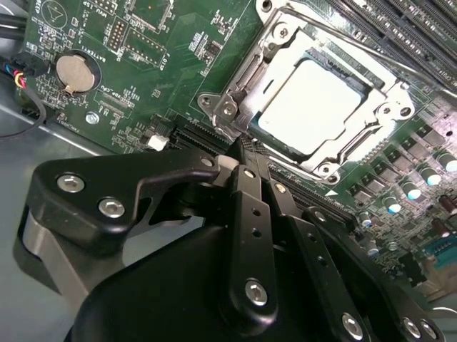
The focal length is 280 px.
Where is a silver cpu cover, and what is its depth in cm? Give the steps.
Position in the image: (332, 120)
Endpoints: (273, 159), (345, 42)
Size in pixels = sqrt((345 - 273)^2 + (159 - 42)^2) = 137 px
Physical size ≈ 7.3 cm
Depth = focal length * physical size / size in pixels = 280 * 7.3 / 137 = 14.9 cm
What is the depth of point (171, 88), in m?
0.155
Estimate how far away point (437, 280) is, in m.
0.204
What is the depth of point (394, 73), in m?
0.142
